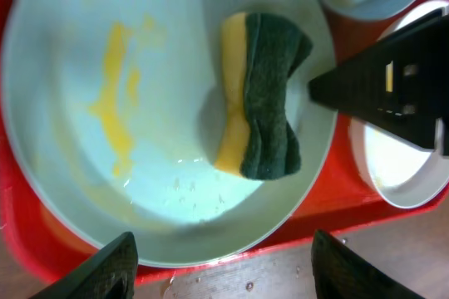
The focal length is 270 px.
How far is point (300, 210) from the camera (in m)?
0.225
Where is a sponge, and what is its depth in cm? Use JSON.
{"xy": [267, 46], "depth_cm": 15.3}
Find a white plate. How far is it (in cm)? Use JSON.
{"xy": [115, 129], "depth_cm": 14.7}
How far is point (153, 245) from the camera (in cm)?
15.2
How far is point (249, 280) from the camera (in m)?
0.214
